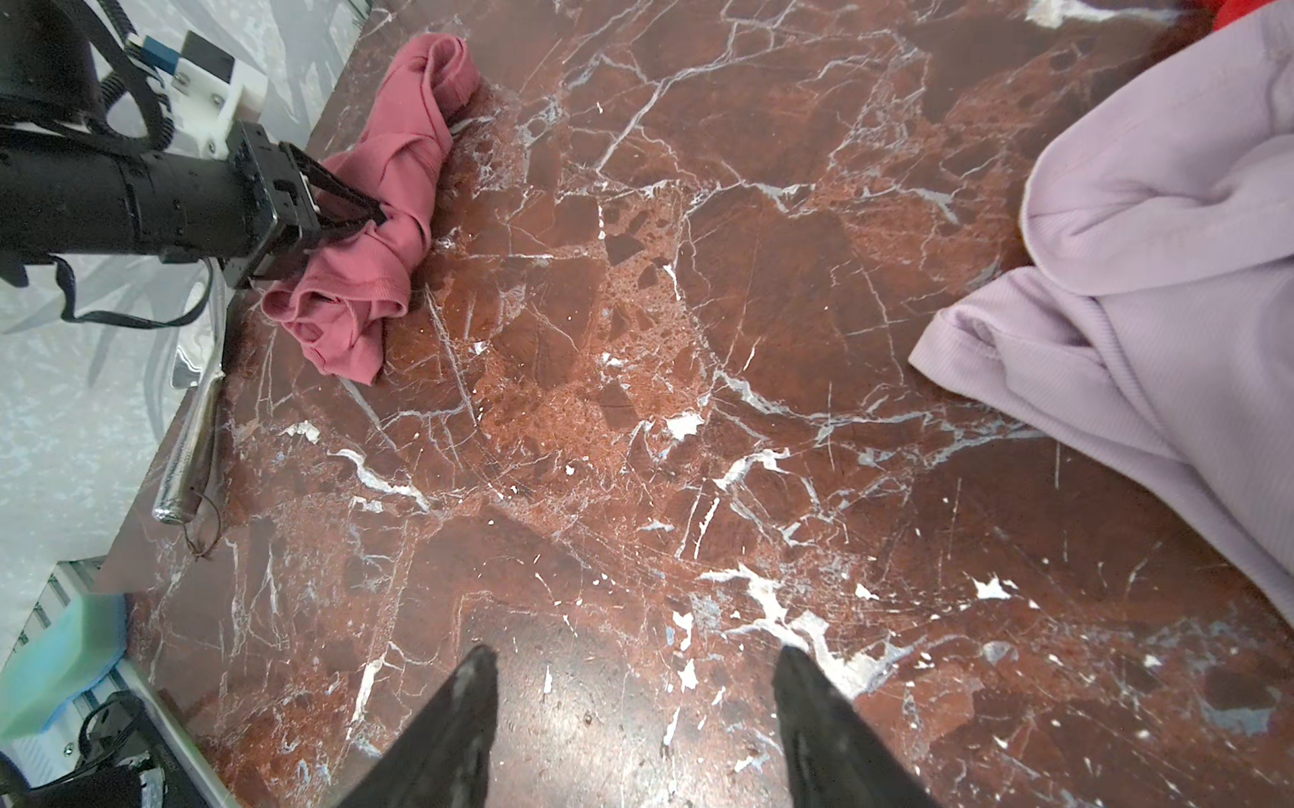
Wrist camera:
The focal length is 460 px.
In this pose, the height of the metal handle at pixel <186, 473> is 37 mm.
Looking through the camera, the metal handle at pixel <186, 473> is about 405 mm away.
